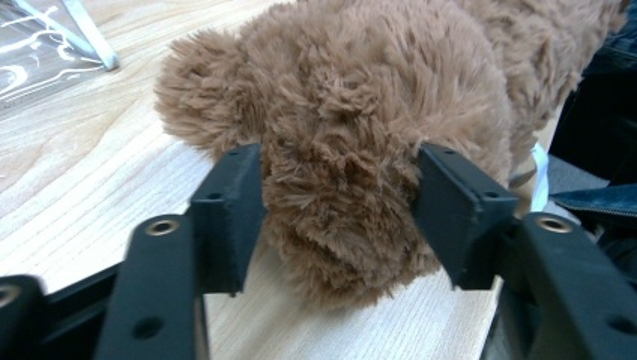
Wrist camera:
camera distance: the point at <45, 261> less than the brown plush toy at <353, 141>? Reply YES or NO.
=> NO
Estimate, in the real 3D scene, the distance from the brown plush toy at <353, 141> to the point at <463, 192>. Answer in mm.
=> about 35 millimetres
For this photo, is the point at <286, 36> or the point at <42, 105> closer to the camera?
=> the point at <286, 36>
